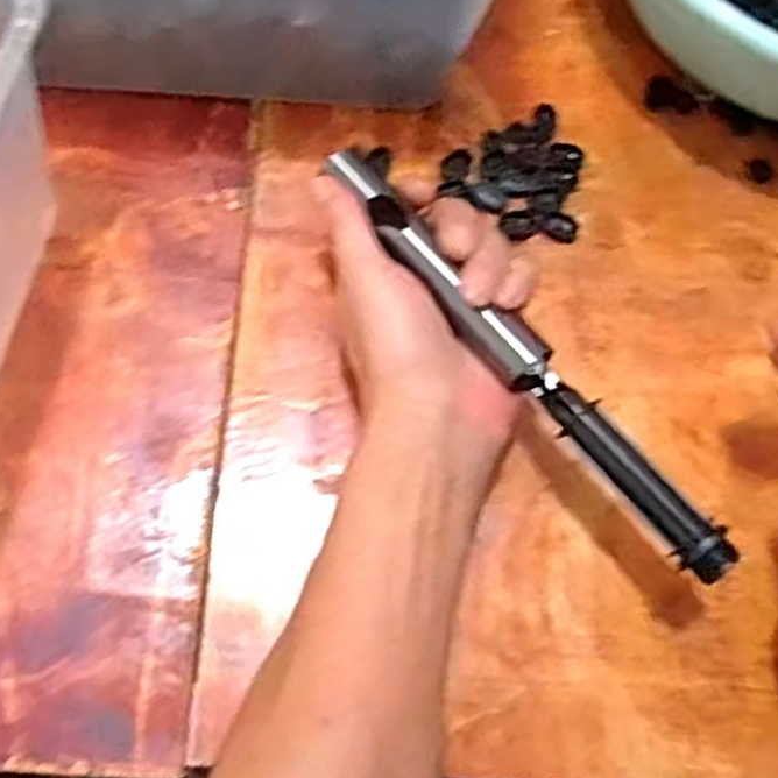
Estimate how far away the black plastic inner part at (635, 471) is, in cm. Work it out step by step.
Endpoints: (539, 386), (726, 574)
Actual size: about 10.7 cm
Apparent size = sqrt((726 - 539)^2 + (574 - 386)^2) = 265 px
Focal length: about 890 px
Distance from the camera = focal length * actual size / apparent size = 890 * 10.7 / 265 = 35.9 cm
